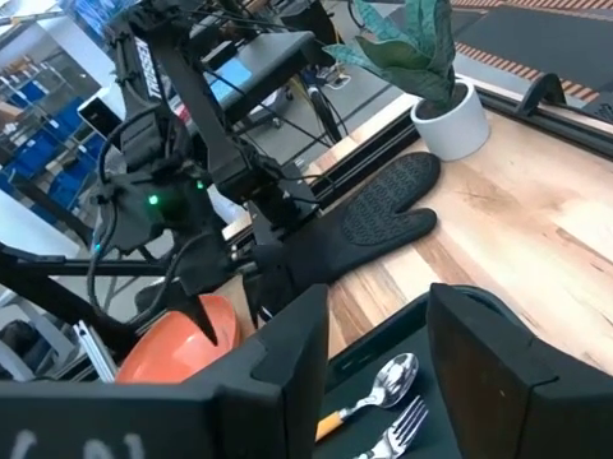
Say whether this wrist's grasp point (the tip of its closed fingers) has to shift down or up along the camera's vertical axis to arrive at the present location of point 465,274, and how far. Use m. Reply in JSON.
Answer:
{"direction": "down", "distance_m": 0.032}

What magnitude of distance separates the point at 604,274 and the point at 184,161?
1.486 feet

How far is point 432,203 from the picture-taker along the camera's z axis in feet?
1.888

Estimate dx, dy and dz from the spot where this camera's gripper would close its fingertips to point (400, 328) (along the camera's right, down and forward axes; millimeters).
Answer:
(83, 88, 335)

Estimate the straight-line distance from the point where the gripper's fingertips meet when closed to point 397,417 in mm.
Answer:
330

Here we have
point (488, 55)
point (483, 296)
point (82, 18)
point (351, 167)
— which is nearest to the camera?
point (483, 296)

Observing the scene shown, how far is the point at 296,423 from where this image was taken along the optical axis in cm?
6.9

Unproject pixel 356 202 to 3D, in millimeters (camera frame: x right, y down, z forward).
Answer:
(82, -44, 660)

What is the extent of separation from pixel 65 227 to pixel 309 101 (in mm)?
3970

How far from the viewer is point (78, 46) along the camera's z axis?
4976mm

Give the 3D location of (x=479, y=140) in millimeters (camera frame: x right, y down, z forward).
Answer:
(254, -130, 589)

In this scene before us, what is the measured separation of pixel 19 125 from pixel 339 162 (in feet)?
17.315

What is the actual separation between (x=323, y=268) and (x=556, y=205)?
307 mm

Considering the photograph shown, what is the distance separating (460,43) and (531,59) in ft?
2.797

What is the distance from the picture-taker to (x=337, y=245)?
1.997ft

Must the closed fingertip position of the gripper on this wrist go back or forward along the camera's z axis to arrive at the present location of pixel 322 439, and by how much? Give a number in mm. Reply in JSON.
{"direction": "forward", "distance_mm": 316}

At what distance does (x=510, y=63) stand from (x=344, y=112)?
128.1 cm

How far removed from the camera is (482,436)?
7.1 centimetres

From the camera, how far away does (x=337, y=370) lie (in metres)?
0.456

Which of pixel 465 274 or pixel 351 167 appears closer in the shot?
pixel 465 274

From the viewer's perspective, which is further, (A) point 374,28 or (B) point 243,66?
(B) point 243,66

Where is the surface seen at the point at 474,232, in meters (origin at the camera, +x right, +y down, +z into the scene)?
(0.206, 0.004, 0.492)

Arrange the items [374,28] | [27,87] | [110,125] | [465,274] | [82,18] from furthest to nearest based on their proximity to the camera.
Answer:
[27,87]
[110,125]
[82,18]
[374,28]
[465,274]

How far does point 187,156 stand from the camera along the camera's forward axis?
0.497 meters

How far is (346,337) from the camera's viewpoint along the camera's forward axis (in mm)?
499

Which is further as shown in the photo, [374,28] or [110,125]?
[110,125]

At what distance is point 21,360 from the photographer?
5.776ft
